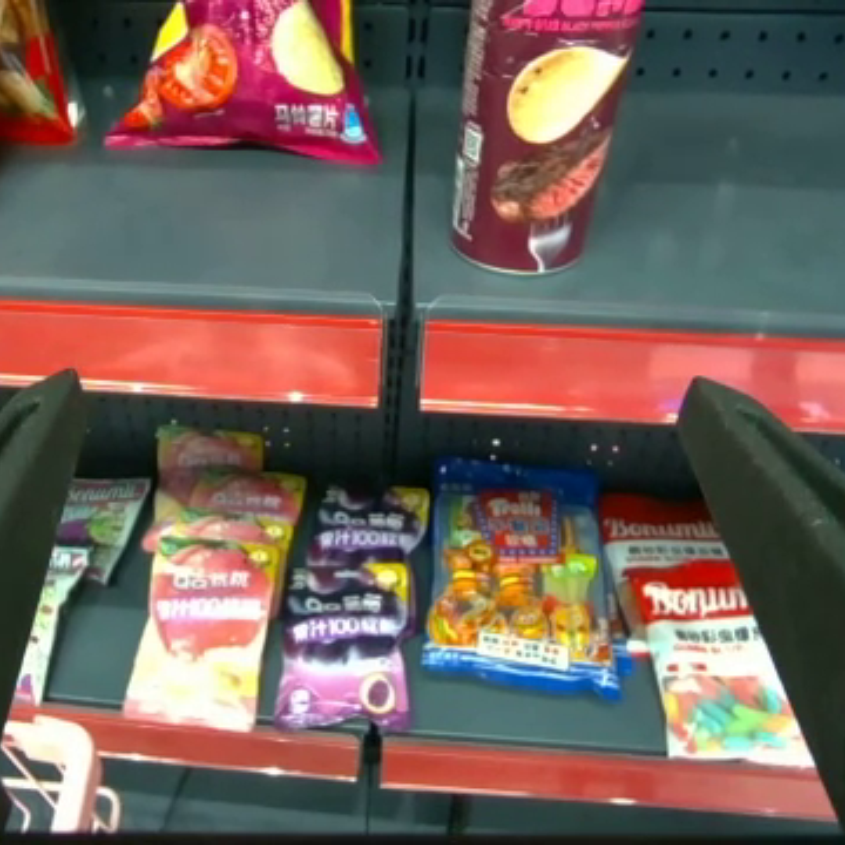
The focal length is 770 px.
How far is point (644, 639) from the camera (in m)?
0.65
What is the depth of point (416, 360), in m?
0.35
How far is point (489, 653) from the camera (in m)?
0.63
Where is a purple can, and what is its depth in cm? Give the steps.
Pixel: (541, 130)
Opposite edges: (464, 126), (608, 139)
Apparent size = sqrt((608 - 464)^2 + (139 - 126)^2) = 145 px
Physical size: about 6.1 cm
Distance = focal length * physical size / apparent size = 770 * 6.1 / 145 = 32.4 cm
